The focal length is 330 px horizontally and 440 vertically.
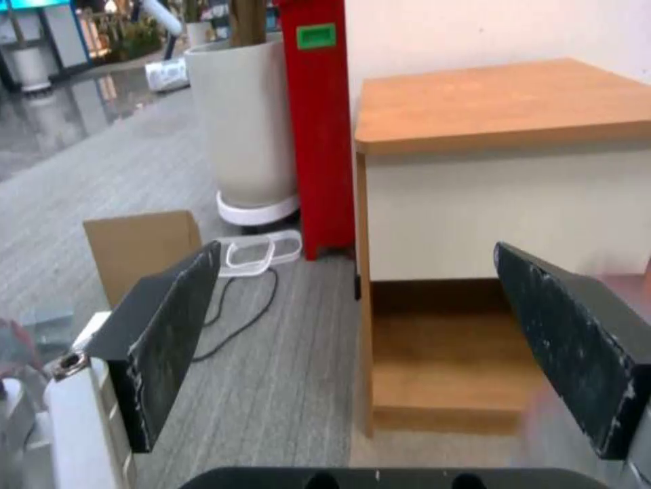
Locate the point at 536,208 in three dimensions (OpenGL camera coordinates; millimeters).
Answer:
(265, 33, -413)

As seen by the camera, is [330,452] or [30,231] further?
[30,231]

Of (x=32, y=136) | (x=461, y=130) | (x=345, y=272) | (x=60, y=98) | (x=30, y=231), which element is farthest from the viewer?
(x=60, y=98)

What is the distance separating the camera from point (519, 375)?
1.991 ft

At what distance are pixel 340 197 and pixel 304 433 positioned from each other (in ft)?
1.733

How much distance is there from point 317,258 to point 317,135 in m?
0.299

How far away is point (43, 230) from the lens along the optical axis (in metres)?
1.459

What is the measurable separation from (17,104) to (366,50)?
17.735 ft

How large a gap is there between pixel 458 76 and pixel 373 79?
16.2 cm

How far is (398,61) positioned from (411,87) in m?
0.139

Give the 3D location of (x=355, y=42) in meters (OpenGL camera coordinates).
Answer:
(0.063, 0.312, -0.685)

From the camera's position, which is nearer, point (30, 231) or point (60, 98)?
point (30, 231)

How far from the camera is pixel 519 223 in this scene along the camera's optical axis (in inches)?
16.70

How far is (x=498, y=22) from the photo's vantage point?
642 millimetres

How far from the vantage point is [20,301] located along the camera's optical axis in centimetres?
107.8

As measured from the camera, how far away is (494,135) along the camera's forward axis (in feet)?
1.231

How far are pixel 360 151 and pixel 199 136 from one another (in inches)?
84.15

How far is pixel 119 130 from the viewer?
8.741ft

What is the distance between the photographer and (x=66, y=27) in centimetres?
466.6

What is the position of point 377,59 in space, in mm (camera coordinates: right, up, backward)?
(109, 289, -691)

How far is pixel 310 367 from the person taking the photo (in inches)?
30.10

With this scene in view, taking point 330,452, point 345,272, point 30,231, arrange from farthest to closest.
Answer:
point 30,231
point 345,272
point 330,452

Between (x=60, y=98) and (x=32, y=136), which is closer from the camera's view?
(x=32, y=136)
